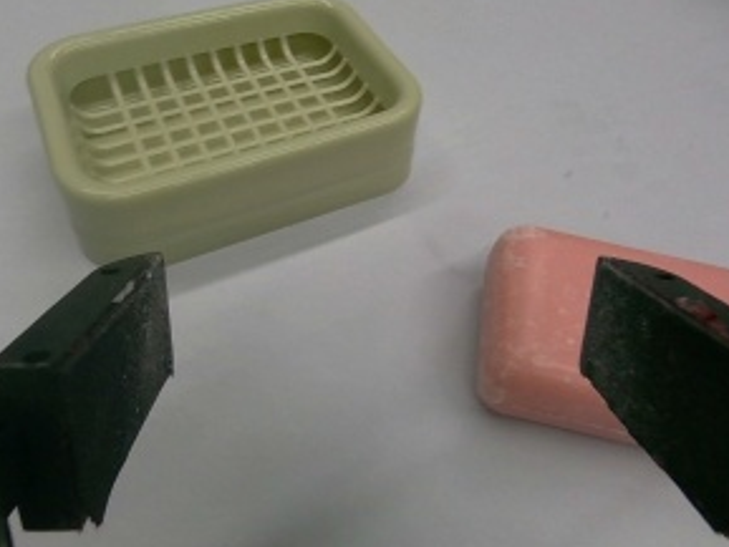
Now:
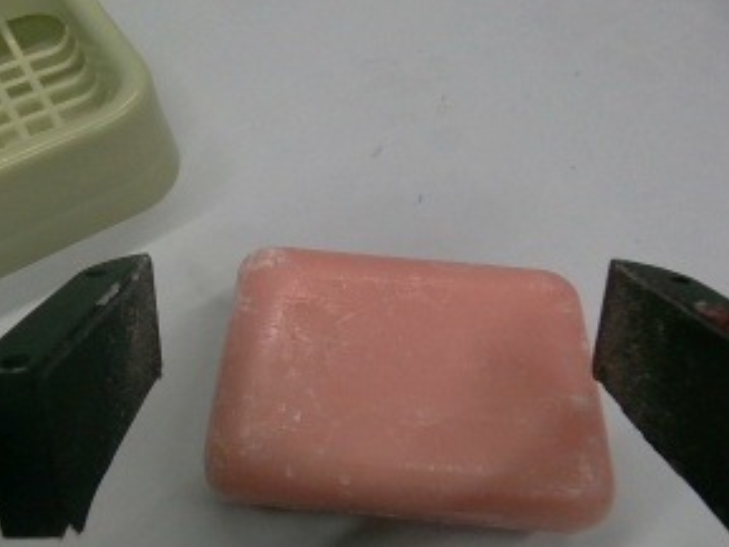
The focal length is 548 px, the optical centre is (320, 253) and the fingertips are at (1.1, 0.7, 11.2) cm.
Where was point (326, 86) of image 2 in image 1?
[523, 118]
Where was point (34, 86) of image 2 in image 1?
[310, 87]
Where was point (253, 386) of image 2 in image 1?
[533, 317]
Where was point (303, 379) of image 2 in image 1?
[571, 318]
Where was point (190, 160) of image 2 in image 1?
[418, 160]
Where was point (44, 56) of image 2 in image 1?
[313, 65]
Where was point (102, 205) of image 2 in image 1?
[364, 184]
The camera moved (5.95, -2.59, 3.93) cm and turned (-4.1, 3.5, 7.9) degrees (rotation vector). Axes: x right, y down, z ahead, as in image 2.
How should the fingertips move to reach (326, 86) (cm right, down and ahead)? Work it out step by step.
In image 1: (523, 118)
Lens distortion: small
Corrected for the turn = (523, 118) rotated by (4.1, -3.5, -7.9) degrees = (467, 54)
Disparity in x = 467 − 326 = 141 px
Pixels from centre = 467 − 320 = 147 px
Depth = (focal length × move right − pixels from centre × move ahead) ÷ disparity = (548 × 5.95 − 147 × 3.93) ÷ 141 = (3260.6 − 577.71) ÷ 141 = 2682.89 ÷ 141 = 19.0 cm
Right of the camera = (x − centre x) × depth ÷ focal length = (326 − 320) × 19.0 ÷ 548 = 0.2 cm
Down from the camera = (y − centre y) × depth ÷ focal length = (86 − 253) × 19.0 ÷ 548 = -5.8 cm
Offset = (right, down, depth) − fingertips = (0.2, -5.8, 19.0) − (1.1, 0.7, 11.2) = (-0.9, -6.5, 7.8) cm
Would closing now pinch that exact spot? no
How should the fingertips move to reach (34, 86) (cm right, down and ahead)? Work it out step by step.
In image 1: (310, 87)
Lens distortion: small
Corrected for the turn = (310, 87) rotated by (4.1, -3.5, -7.9) degrees = (250, 48)
Disparity in x = 250 − 34 = 216 px
Pixels from centre = 250 − 320 = -70 px
Depth = (focal length × move right − pixels from centre × move ahead) ÷ disparity = (548 × 5.95 − (-70) × 3.93) ÷ 216 = (3260.6 − (-275.1)) ÷ 216 = 3535.7 ÷ 216 = 16.4 cm
Right of the camera = (x − centre x) × depth ÷ focal length = (34 − 320) × 16.4 ÷ 548 = -8.6 cm
Down from the camera = (y − centre y) × depth ÷ focal length = (86 − 253) × 16.4 ÷ 548 = -5.0 cm
Offset = (right, down, depth) − fingertips = (-8.6, -5.0, 16.4) − (1.1, 0.7, 11.2) = (-9.7, -5.7, 5.2) cm
Would closing now pinch that exact spot? no
